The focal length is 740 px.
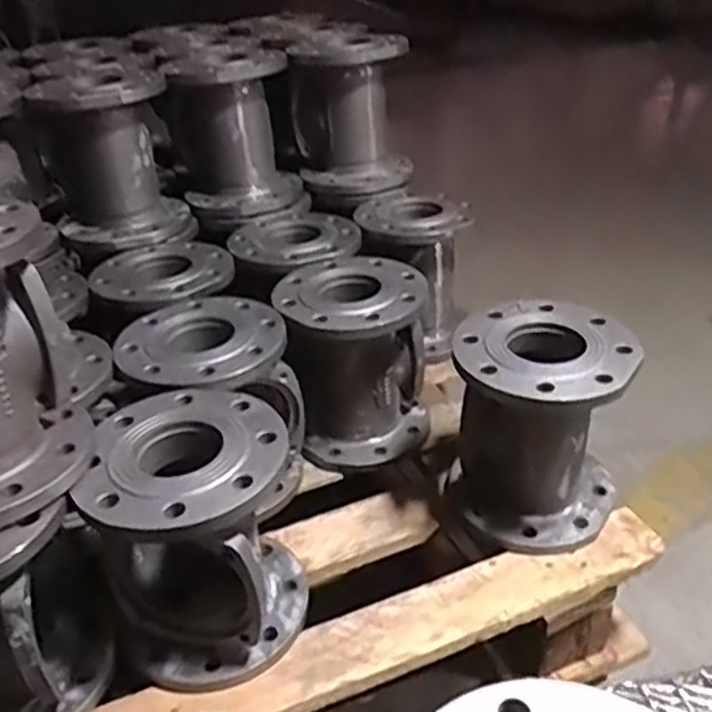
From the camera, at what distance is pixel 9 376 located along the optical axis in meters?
0.611

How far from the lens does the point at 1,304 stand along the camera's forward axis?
59.9 centimetres

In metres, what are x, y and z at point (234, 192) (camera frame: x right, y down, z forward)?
(-0.186, -0.250, 1.132)

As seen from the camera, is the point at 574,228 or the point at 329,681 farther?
the point at 574,228

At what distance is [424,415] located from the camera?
3.395 feet

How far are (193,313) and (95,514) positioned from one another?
32.7cm

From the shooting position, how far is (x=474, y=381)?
0.782m

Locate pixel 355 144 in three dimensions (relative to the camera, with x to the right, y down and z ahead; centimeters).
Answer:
(-0.1, -33.8, 118.4)

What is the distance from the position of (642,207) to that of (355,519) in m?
1.698

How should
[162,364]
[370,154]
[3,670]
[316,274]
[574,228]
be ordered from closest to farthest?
[3,670]
[162,364]
[316,274]
[370,154]
[574,228]

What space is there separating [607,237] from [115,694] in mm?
1673

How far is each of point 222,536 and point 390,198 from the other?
66.7cm

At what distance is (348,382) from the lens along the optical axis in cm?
94.9

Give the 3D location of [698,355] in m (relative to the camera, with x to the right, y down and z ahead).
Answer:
(0.664, -0.001, 1.442)

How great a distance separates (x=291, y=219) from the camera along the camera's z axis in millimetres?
1133

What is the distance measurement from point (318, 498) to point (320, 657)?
9.38 inches

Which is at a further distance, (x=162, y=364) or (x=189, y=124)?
(x=189, y=124)

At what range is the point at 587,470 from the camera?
2.961 feet

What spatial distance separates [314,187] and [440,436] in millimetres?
452

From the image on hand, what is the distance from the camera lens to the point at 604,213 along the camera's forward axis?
7.043 ft

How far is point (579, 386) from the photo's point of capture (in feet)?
2.383

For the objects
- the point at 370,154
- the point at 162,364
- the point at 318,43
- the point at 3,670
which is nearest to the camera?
the point at 3,670

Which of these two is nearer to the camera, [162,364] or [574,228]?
[162,364]
